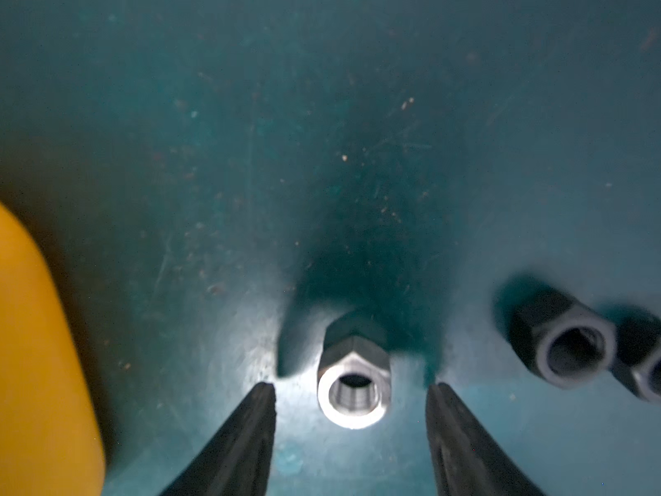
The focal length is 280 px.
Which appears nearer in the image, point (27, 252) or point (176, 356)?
point (27, 252)

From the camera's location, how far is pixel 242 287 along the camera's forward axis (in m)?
0.099

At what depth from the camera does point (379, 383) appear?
88 mm

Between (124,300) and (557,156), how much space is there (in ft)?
0.495

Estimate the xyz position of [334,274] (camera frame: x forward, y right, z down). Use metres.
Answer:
(0.095, 0.002, 0.008)

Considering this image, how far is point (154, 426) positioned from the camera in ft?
0.384

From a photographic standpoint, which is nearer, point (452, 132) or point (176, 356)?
point (452, 132)

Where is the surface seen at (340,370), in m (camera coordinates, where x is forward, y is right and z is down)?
(0.088, 0.003, 0.036)

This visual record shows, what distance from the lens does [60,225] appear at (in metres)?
0.099

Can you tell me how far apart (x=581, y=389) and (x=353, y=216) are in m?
0.101

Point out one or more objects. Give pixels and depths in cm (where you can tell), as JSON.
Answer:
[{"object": "silver nut", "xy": [353, 373]}, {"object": "table", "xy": [369, 129], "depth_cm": 8.3}]

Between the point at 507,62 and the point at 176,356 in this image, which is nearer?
the point at 507,62

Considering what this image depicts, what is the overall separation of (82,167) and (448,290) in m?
0.127

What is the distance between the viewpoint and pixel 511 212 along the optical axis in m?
0.085

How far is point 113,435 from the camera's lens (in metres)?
0.120

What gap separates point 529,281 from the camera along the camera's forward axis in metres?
0.090

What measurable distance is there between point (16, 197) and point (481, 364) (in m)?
0.169

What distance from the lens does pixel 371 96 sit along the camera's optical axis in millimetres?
81
